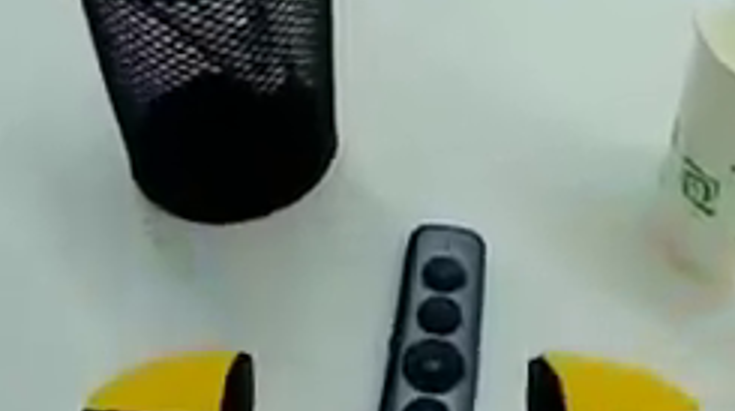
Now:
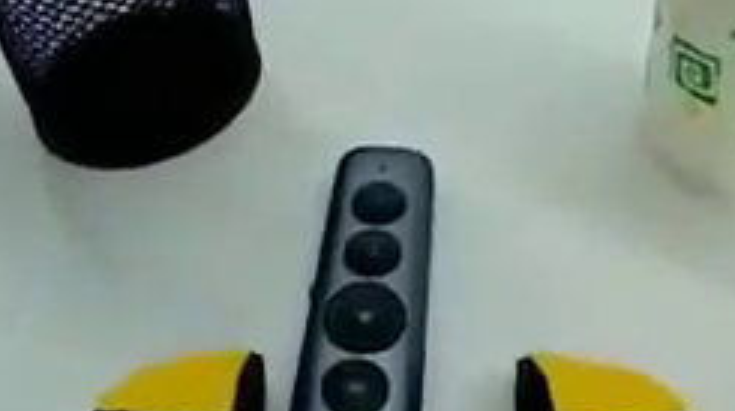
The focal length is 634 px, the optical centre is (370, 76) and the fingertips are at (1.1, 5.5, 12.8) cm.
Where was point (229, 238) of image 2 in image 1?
[315, 290]
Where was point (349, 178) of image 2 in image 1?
[419, 251]
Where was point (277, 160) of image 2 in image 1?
[353, 226]
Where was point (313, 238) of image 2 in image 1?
[389, 297]
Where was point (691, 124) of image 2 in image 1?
[692, 224]
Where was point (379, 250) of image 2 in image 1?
[444, 314]
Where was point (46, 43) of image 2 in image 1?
[155, 110]
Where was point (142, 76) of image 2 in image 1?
[240, 151]
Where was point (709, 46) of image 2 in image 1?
[712, 171]
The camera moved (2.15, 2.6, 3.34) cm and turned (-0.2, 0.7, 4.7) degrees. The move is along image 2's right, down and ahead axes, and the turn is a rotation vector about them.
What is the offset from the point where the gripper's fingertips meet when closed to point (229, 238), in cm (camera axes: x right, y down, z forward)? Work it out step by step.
Match in image 1: (315, 290)
Lens distortion: small
Corrected for the turn = (315, 290) rotated by (0.2, -0.7, -4.7) degrees = (325, 292)
Shift in x = 325 − 229 = 96 px
Pixels from centre = 325 − 370 = -45 px
Depth = (focal length × move right − pixels from centre × move ahead) ÷ shift = (634 × 2.15 − (-45) × 3.34) ÷ 96 = (1363.1 − (-150.3)) ÷ 96 = 1513.4 ÷ 96 = 15.8 cm
Right of the camera ≈ -3.6 cm
Down from the camera ≈ 4.2 cm
From the fingertips = (right, down, depth) − fingertips = (-3.6, 4.2, 15.8) − (1.1, 5.5, 12.8) = (-4.7, -1.3, 3.0) cm
Between the fingers? no
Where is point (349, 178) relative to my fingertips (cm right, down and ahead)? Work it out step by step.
Match in image 1: (419, 251)
Lens distortion: small
Corrected for the turn = (419, 251) rotated by (0.2, -0.7, -4.7) degrees = (425, 244)
Shift in x = 425 − 349 = 76 px
Pixels from centre = 425 − 370 = 55 px
Depth = (focal length × move right − pixels from centre × move ahead) ÷ shift = (634 × 2.15 − 55 × 3.34) ÷ 76 = (1363.1 − 183.7) ÷ 76 = 1179.4 ÷ 76 = 15.5 cm
Right of the camera = (x − centre x) × depth ÷ focal length = (349 − 370) × 15.5 ÷ 634 = -0.5 cm
Down from the camera = (y − centre y) × depth ÷ focal length = (178 − 76) × 15.5 ÷ 634 = 2.5 cm
From the fingertips = (right, down, depth) − fingertips = (-0.5, 2.5, 15.5) − (1.1, 5.5, 12.8) = (-1.6, -3.0, 2.7) cm
Between the fingers? no
